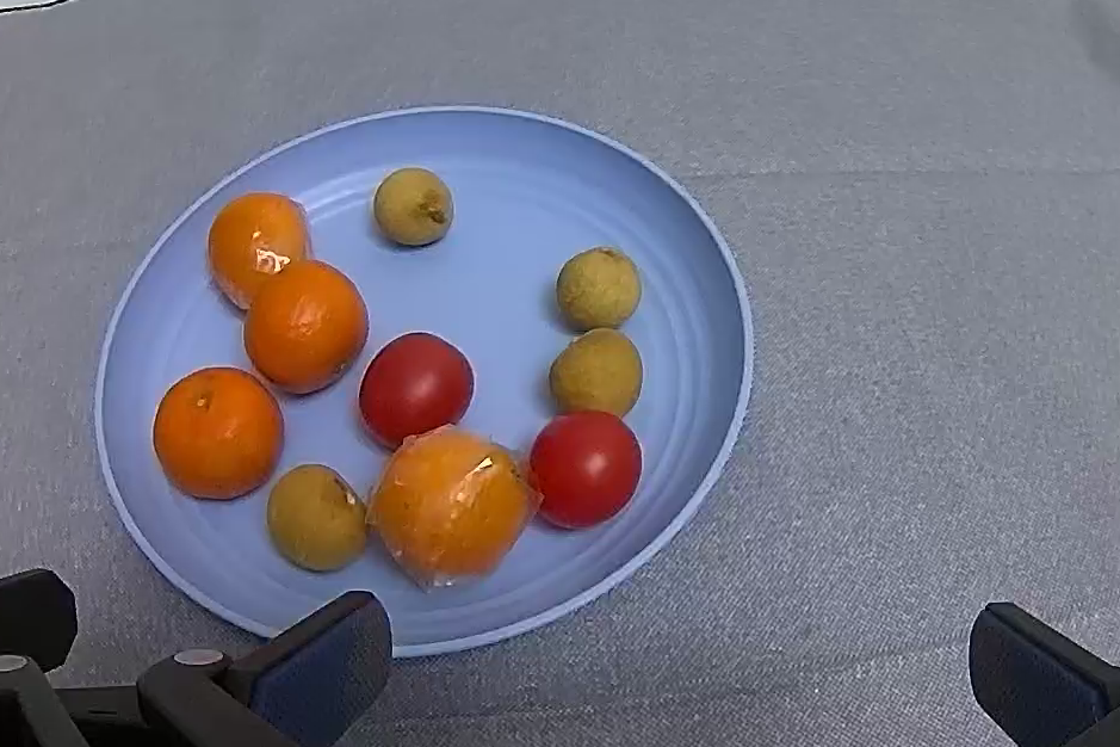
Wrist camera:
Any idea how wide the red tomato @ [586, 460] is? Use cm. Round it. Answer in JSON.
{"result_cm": 3}
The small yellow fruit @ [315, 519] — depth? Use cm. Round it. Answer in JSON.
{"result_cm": 21}
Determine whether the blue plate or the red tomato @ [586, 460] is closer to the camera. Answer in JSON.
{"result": "red tomato"}
